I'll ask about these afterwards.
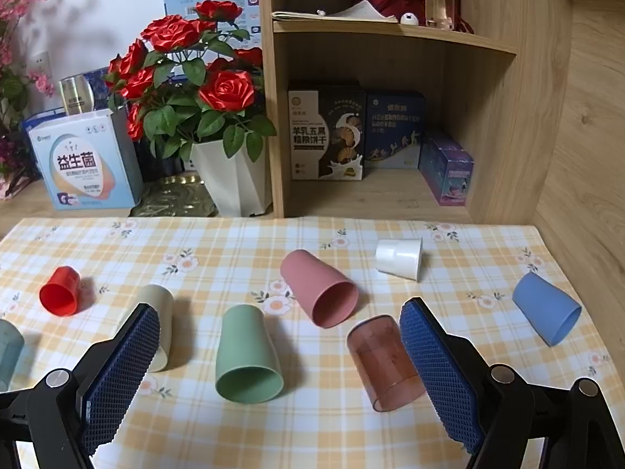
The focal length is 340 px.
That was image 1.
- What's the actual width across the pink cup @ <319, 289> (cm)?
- About 6.4 centimetres
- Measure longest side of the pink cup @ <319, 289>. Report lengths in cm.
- About 12.0 centimetres
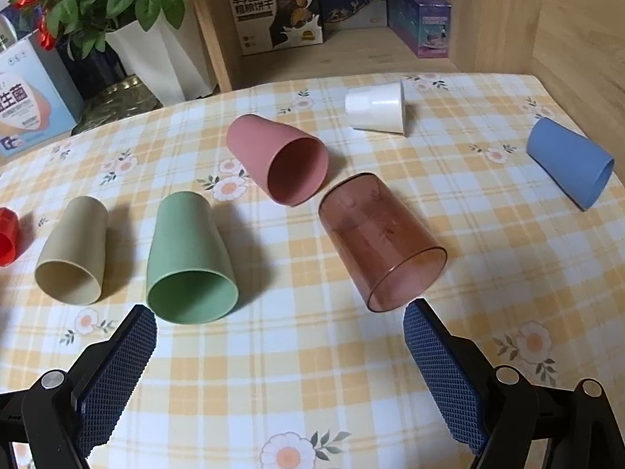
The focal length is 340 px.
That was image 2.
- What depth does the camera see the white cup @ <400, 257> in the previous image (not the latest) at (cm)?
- About 46.5 centimetres
